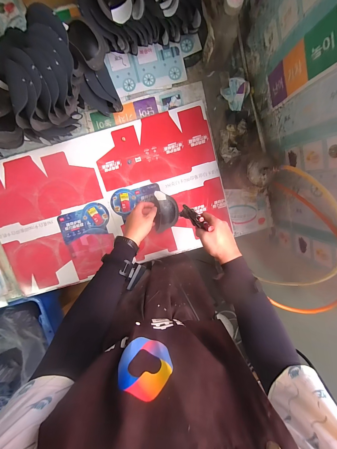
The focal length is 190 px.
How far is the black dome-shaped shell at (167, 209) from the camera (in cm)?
63.9
